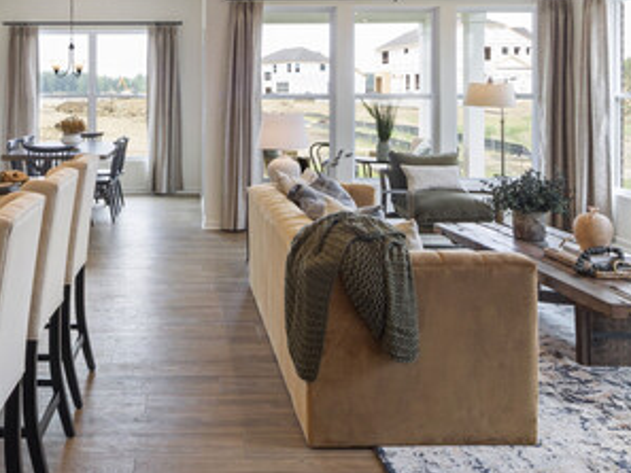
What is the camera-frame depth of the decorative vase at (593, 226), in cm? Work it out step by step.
Edge pixels: (593, 206), (593, 248)
Real size across the line of sight ≈ 21.0 cm
Size in the image = 248 − 206 = 42 px
Focal length ≈ 770 px
Depth = focal length × real size / size in the image = 770 × 21.0 / 42 = 385.0 cm
